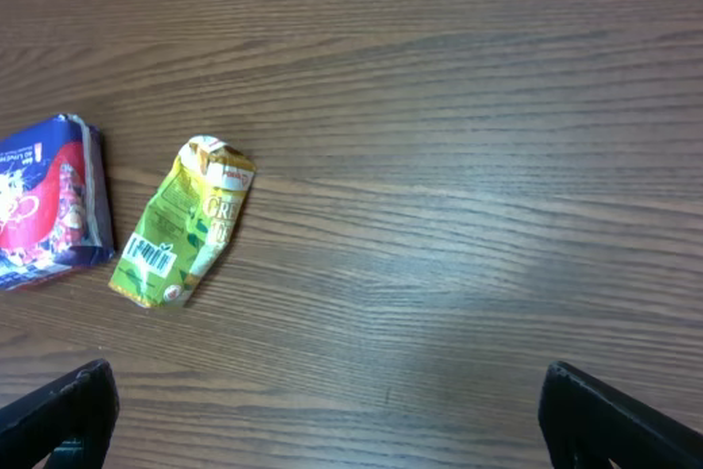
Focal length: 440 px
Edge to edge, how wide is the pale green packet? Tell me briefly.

Around 6.5 centimetres, I'd say.

